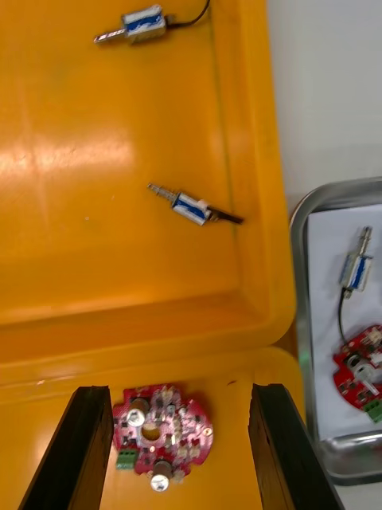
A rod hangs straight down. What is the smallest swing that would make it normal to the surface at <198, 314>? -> 88 degrees
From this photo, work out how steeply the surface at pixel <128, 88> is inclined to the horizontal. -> 0 degrees
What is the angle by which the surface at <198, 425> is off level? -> 1 degree
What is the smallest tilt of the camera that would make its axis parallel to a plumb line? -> 10 degrees
